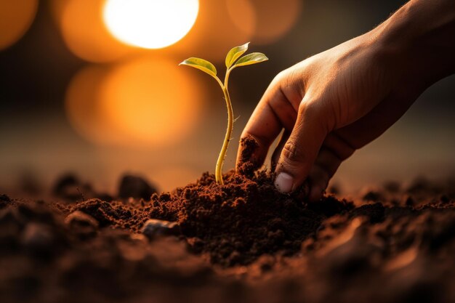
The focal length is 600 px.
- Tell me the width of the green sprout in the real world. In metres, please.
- about 0.064 m
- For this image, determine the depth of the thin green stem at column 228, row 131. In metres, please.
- about 0.445 m
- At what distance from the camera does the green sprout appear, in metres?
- about 0.451 m
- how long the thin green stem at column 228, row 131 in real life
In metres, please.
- about 0.086 m
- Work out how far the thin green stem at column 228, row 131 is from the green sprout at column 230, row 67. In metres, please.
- about 0.049 m
